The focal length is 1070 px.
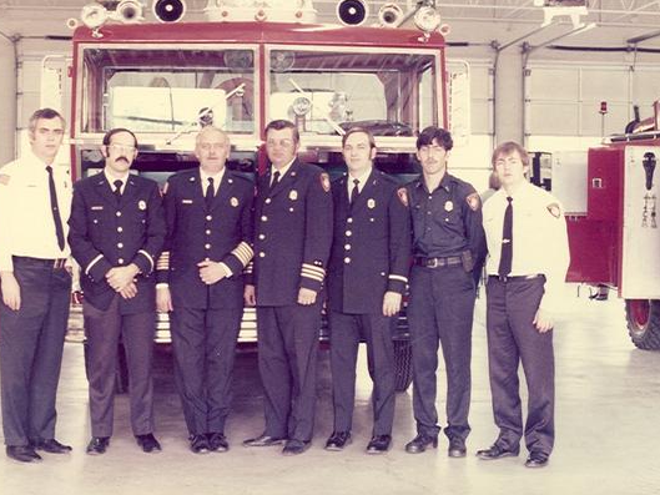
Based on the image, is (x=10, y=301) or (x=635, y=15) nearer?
(x=10, y=301)

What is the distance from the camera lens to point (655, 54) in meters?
23.8

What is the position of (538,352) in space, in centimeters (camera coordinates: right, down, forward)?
(109, 55, 558)

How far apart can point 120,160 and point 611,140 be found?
692 cm

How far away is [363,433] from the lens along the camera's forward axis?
645cm

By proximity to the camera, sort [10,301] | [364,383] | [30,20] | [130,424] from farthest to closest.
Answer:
1. [30,20]
2. [364,383]
3. [130,424]
4. [10,301]

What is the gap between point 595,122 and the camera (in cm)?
2380

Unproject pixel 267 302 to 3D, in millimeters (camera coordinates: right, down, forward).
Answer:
(-339, 298, 5793)

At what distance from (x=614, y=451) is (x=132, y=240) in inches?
116

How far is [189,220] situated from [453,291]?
4.87ft

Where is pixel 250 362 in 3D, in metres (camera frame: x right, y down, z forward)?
(-0.72, 1.03, 9.60)

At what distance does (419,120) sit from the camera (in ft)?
23.5

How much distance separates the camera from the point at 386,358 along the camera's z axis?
588cm

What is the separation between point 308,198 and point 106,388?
4.94 ft

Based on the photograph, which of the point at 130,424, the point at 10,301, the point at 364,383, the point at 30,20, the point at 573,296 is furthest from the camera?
the point at 30,20

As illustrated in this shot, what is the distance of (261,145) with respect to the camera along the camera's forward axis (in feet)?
22.1

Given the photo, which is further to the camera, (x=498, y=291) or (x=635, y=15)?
(x=635, y=15)

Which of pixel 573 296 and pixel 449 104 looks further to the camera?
pixel 573 296

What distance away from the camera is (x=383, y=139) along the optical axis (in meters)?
6.86

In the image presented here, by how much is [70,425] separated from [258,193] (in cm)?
200

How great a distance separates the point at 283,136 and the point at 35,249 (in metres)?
1.44

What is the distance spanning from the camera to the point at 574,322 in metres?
12.8

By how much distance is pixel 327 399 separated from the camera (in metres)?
7.72
